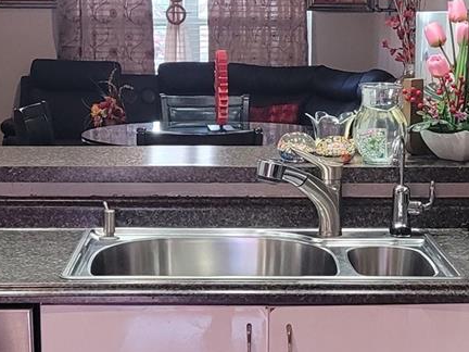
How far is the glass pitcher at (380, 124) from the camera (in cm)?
322.0
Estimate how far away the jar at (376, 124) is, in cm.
322.0
